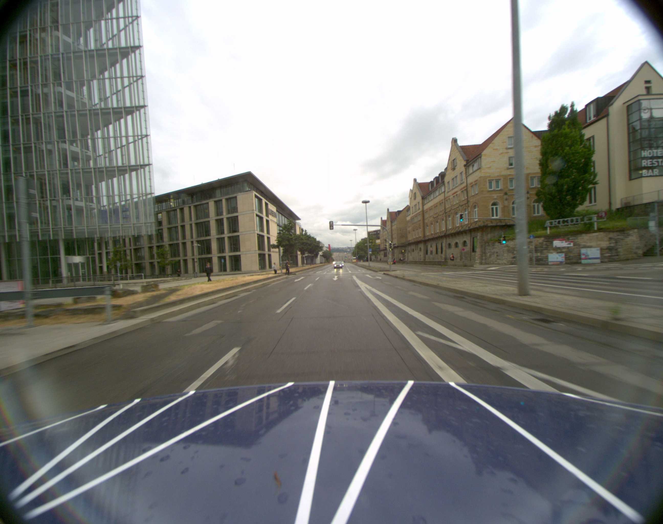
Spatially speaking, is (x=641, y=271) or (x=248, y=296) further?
(x=641, y=271)

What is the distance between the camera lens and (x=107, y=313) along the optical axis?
6.89m

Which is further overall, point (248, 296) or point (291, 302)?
point (248, 296)

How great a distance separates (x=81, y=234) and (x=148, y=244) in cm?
2331

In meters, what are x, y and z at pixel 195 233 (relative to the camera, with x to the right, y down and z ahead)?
(-28.52, -6.36, 48.32)

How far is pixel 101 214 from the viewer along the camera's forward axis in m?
33.9

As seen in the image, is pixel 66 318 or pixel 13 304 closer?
pixel 13 304

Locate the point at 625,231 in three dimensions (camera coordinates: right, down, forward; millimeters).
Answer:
(25685, -2903, 20440)

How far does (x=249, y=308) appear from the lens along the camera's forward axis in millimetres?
8645

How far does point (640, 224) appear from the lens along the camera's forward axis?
70.4 ft

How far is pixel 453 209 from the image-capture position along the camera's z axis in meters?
41.9

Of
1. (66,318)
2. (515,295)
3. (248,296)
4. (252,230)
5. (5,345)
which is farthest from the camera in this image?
(252,230)

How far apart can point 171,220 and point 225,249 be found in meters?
16.9

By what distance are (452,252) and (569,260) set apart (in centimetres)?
2021

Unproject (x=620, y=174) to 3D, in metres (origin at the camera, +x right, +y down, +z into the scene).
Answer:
(31.76, -9.88, 25.69)

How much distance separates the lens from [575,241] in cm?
2207

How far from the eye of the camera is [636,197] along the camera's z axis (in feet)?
81.8

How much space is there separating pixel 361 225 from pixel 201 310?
20218 millimetres

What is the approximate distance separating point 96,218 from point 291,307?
44419mm

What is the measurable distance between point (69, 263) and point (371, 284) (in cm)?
4270

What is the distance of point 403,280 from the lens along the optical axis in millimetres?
16273

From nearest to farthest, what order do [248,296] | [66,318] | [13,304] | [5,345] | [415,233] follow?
[5,345] → [13,304] → [66,318] → [248,296] → [415,233]

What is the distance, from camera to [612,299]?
7.77m
